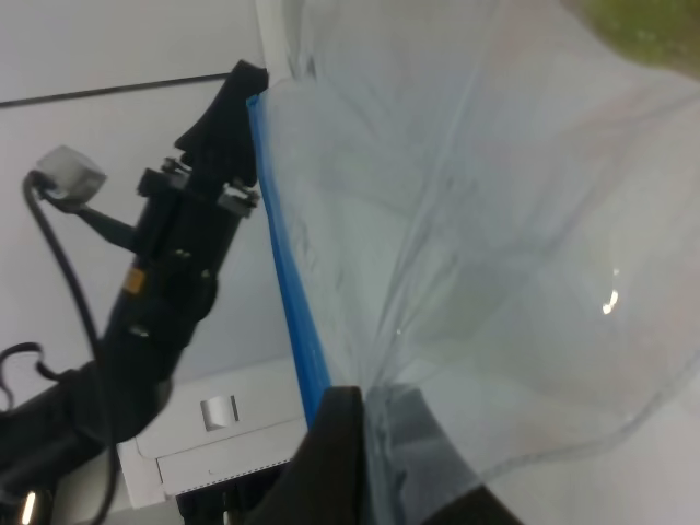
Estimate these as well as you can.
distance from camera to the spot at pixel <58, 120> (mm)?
about 598 millimeters
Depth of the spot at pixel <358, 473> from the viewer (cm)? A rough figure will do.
about 9 centimeters
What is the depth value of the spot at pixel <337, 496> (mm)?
about 82 millimeters
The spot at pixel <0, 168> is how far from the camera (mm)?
about 604 millimeters
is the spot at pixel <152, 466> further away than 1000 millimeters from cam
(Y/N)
Y
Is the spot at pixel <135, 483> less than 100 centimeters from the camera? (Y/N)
N
